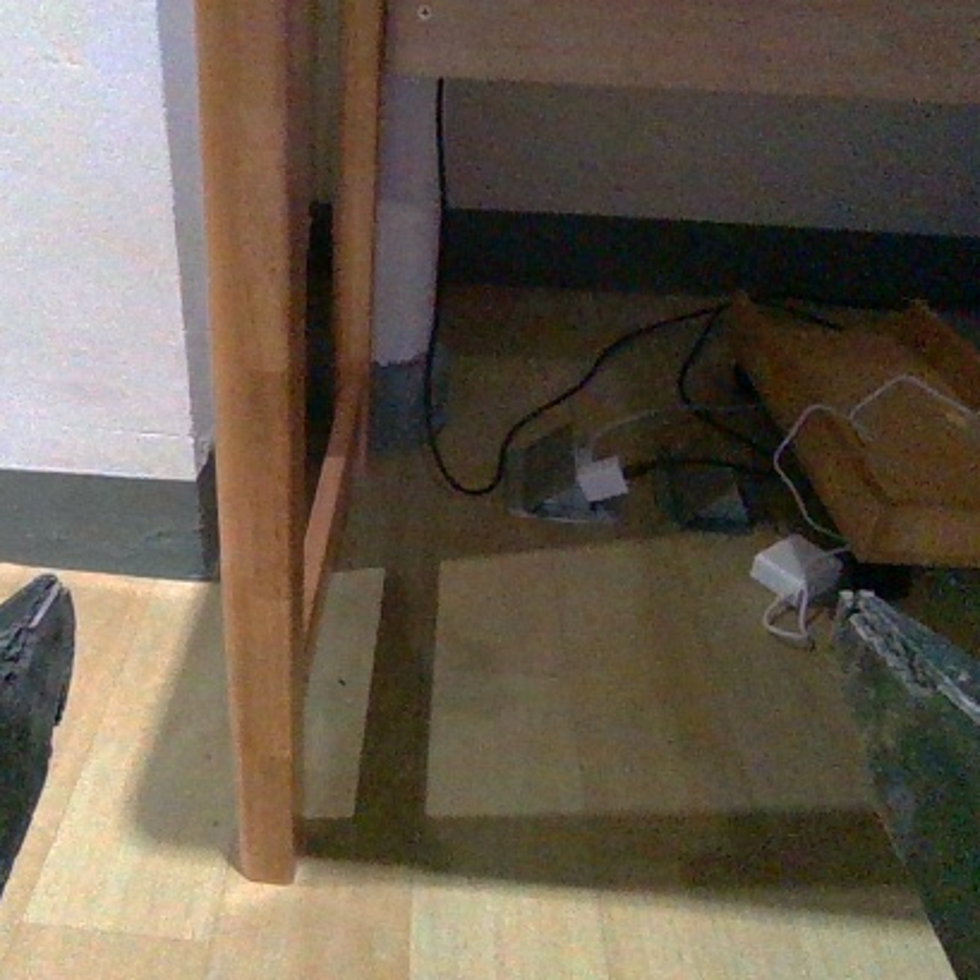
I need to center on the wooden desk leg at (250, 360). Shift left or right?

left

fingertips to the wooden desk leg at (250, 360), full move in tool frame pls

left: 5.8 cm / down: 11.6 cm / forward: 29.4 cm

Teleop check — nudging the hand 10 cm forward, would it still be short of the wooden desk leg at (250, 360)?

yes

